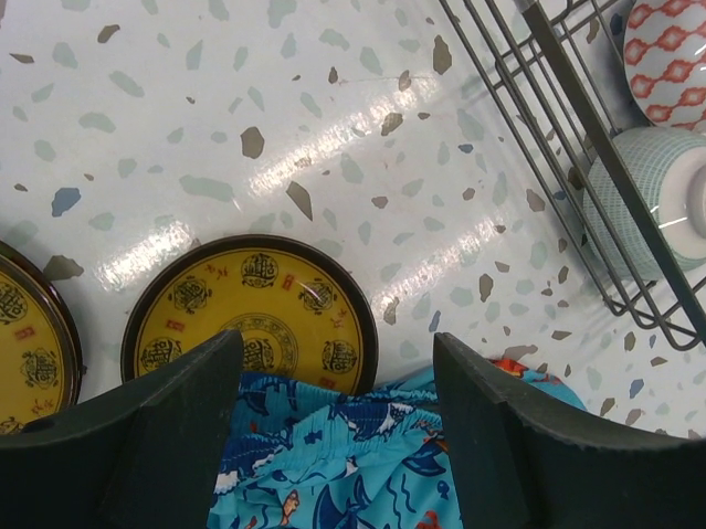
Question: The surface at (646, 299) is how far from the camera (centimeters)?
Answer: ~28.6 cm

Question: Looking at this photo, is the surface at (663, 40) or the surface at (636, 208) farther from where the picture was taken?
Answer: the surface at (663, 40)

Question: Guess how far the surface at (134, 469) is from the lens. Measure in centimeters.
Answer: ~7.6 cm

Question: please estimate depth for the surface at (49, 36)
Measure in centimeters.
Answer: ~23.6 cm

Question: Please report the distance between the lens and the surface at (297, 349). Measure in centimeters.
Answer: ~28.0 cm

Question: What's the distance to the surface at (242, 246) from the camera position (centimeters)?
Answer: ~25.6 cm

